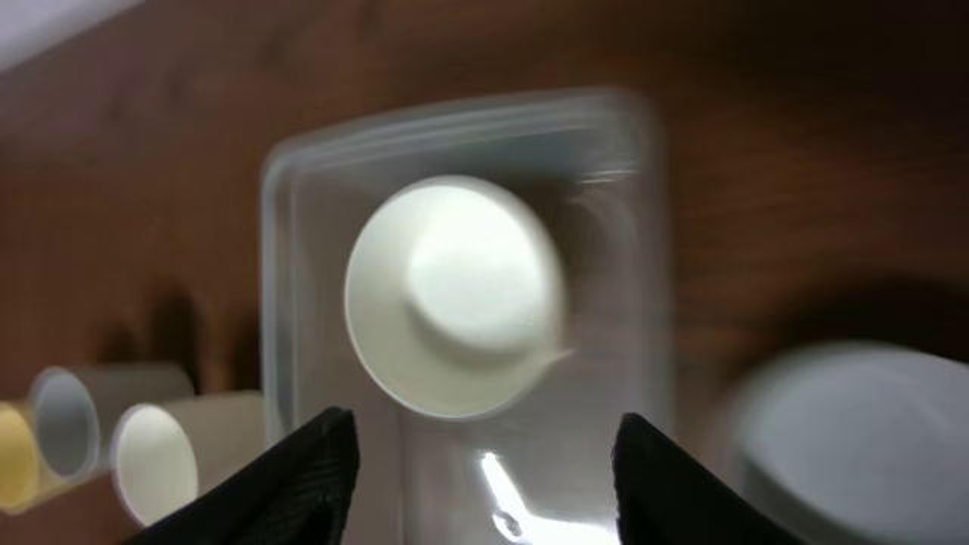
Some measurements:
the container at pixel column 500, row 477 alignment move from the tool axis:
right 12mm; down 180mm
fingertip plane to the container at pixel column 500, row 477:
159mm
